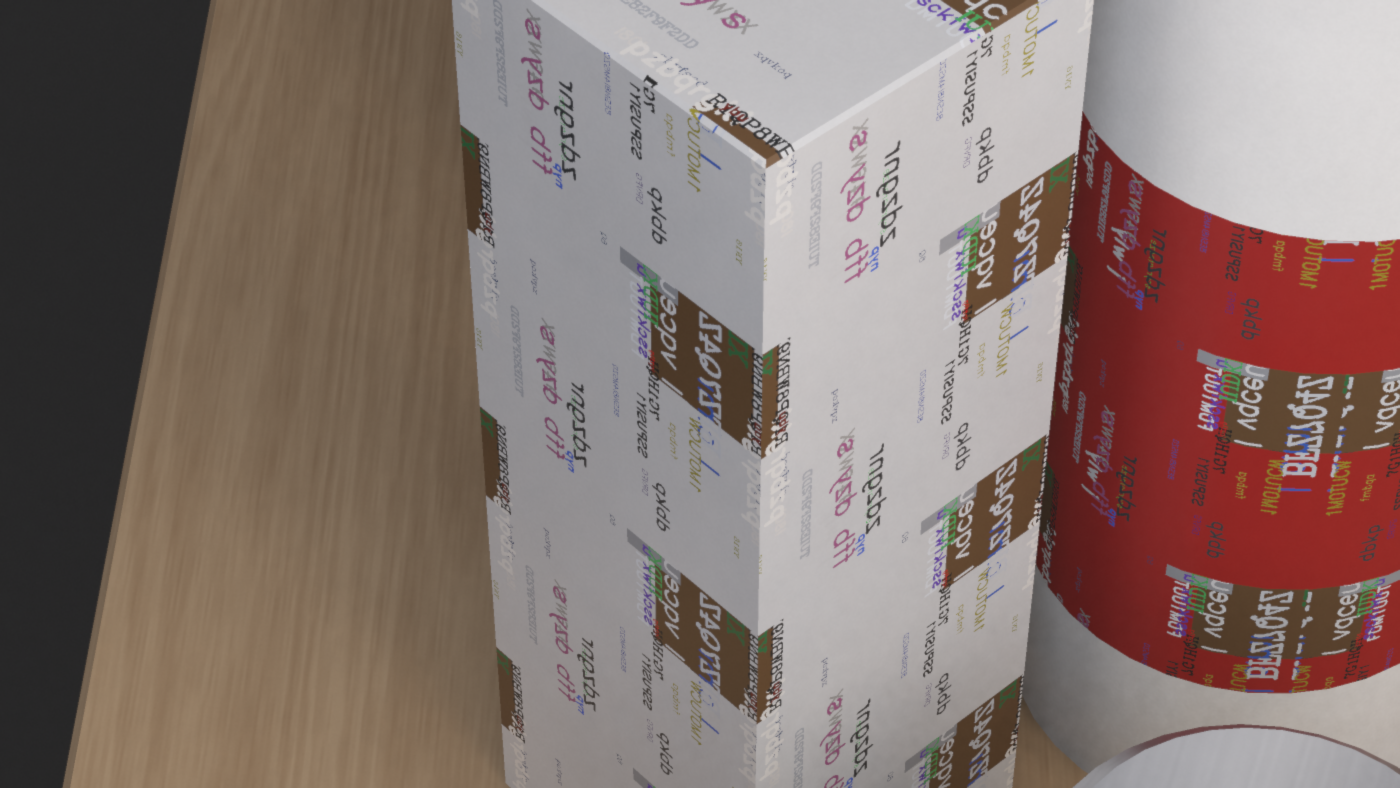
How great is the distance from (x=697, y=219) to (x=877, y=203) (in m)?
0.027

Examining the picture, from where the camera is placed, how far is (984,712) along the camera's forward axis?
2.064 feet

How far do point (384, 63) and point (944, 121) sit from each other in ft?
1.108

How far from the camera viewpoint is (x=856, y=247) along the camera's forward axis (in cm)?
50.9

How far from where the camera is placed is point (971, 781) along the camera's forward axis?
0.642m

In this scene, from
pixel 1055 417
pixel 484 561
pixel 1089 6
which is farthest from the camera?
pixel 484 561

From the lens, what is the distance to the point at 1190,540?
607mm

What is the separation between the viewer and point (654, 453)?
0.549m

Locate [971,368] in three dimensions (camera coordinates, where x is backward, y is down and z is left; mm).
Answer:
(-554, -4, -45)

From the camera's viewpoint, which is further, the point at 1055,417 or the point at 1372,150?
the point at 1055,417

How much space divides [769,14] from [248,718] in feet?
0.774

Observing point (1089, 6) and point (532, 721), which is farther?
point (532, 721)

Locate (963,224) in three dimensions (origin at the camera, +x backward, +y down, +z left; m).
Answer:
(-0.527, -0.026, -0.041)

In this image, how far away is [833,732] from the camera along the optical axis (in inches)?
23.26

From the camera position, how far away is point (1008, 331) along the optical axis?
1.824ft

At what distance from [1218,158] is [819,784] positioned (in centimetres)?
13.5

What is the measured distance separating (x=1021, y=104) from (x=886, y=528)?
8.2cm

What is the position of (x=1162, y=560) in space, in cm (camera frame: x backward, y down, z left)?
(-61.5, 3.0, -8.4)

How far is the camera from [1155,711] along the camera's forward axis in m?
0.643

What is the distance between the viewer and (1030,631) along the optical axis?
667mm

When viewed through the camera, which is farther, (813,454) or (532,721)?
(532,721)

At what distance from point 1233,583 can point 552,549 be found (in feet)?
0.406

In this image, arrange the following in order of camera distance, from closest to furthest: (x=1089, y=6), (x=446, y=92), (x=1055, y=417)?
(x=1089, y=6)
(x=1055, y=417)
(x=446, y=92)
